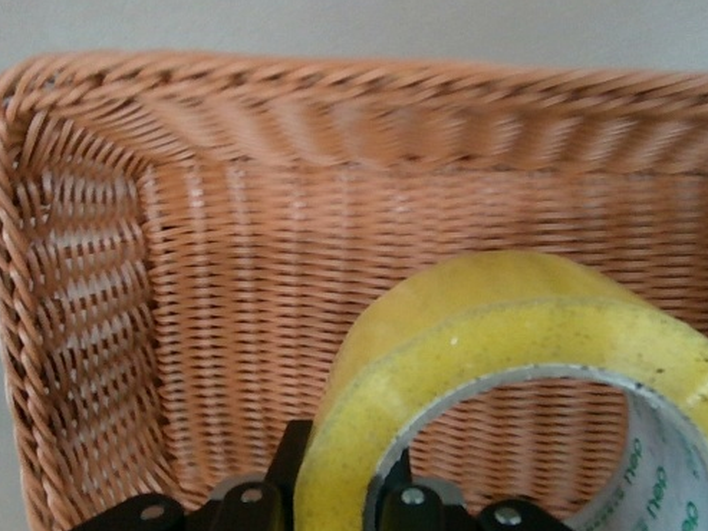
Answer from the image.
Going by depth from the camera, is the tape located at column 549, row 330 the nearer one relative to the basket floor located at column 234, row 274?
Yes.
Tell me how far into the scene the spot at pixel column 355, row 168 sits, measured from the camera.
~0.254 metres.
Tell me the distance from the viewpoint to the spot at pixel column 510, row 462.
~0.289 metres.
does the spot at pixel column 287, row 195 sit closer to the lens than the spot at pixel column 707, row 475 does
No.
So how far away from us is the spot at pixel column 394, row 484 in this picture?
~0.126 metres.
Depth reading at the spot at pixel column 25, row 46?
~0.253 metres.
what's the real distance the tape located at column 549, row 330 to the basket floor located at column 234, row 274
~0.188 metres.
